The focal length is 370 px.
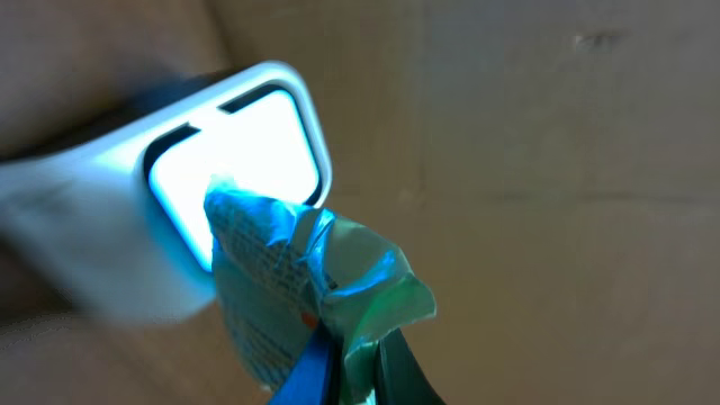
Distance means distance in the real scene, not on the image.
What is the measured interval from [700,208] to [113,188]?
0.30 m

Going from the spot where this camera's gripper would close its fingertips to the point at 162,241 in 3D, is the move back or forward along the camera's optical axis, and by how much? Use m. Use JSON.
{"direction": "forward", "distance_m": 0.051}

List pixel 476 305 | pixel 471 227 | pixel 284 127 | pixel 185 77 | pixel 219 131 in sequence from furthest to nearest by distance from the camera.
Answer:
pixel 476 305, pixel 471 227, pixel 185 77, pixel 284 127, pixel 219 131

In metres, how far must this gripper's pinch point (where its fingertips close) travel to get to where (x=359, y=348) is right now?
0.02

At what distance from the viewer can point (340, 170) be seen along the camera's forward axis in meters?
0.29

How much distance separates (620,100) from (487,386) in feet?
1.03

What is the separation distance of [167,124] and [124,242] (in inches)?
1.95

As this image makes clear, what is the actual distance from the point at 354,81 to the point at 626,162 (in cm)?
17.3

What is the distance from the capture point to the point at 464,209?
27.1 centimetres

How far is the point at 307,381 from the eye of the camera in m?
0.06

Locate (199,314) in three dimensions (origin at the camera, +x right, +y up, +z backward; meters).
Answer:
(-0.101, -0.073, -0.234)

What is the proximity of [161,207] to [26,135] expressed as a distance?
0.07 meters

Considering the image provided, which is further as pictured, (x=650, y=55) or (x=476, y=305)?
(x=476, y=305)

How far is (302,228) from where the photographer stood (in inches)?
3.88

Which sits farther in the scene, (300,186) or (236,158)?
(300,186)

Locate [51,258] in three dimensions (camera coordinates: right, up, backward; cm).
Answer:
(-13.3, -2.5, -15.8)

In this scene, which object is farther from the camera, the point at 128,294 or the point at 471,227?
the point at 471,227

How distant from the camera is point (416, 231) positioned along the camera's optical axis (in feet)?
0.98

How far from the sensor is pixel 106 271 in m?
0.15

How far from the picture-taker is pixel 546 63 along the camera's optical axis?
0.20 m

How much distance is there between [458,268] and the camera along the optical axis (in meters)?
0.31

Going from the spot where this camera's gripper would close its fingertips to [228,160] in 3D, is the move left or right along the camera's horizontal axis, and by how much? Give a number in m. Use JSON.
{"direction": "left", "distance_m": 0.055}

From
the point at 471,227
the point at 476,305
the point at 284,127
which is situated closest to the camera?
the point at 284,127

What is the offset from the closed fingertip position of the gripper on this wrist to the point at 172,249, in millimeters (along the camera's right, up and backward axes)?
(-75, 15, -54)

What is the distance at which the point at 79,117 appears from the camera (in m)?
0.17

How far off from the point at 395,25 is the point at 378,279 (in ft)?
0.59

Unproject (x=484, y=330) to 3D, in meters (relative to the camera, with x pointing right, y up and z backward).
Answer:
(0.118, -0.120, -0.337)
